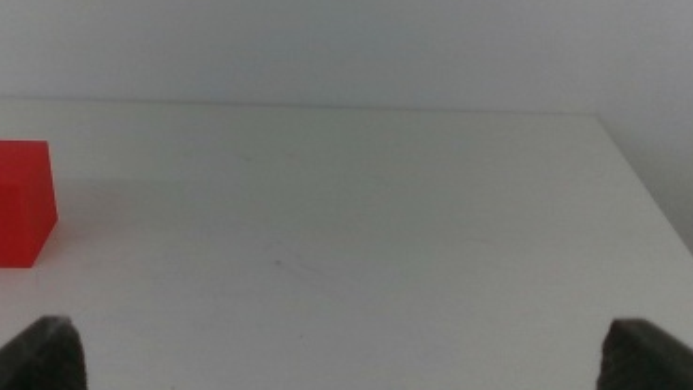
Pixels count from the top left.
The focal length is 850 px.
measured depth of point x=549, y=306: 46 centimetres
point x=524, y=2 vs point x=459, y=338 farther: point x=524, y=2
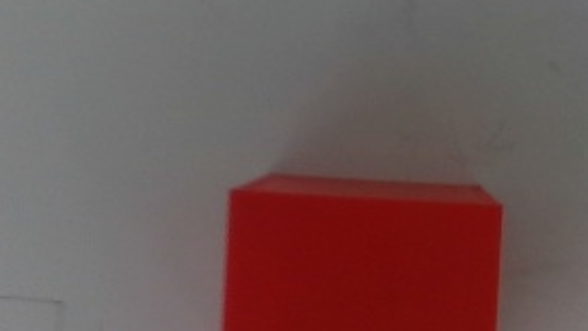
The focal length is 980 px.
measured depth of point x=375, y=35: 23 centimetres
point x=496, y=295 vs point x=202, y=284 farther: point x=202, y=284
